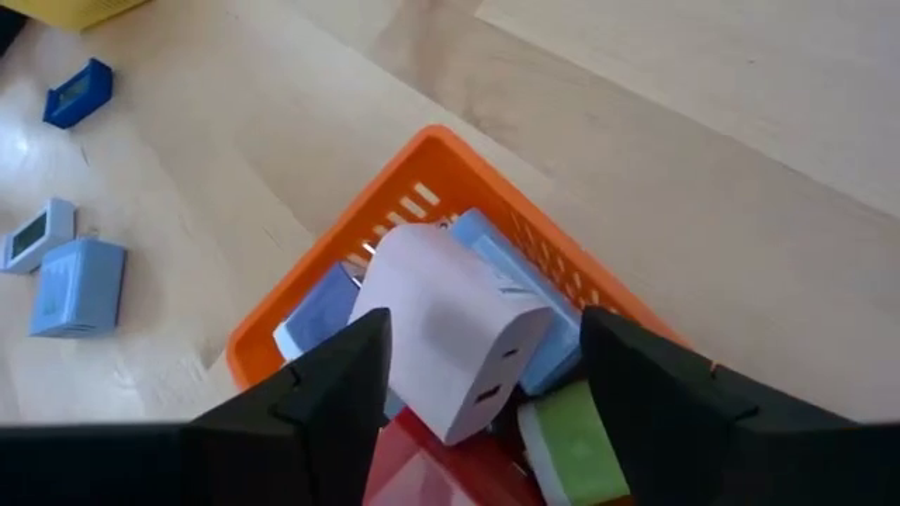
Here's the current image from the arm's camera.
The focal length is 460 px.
Looking across the image horizontally, which side of the gripper fingers is the red-orange tray @ [421, 155] on?
Left
Is 1.2 inches of forward travel enough to carry the fingertips beyond the point where they line up with the red-orange tray @ [421, 155]?
No
Compared to the pink block @ [450, 338], is the red-orange tray @ [421, 155] down or up on screen?
Up
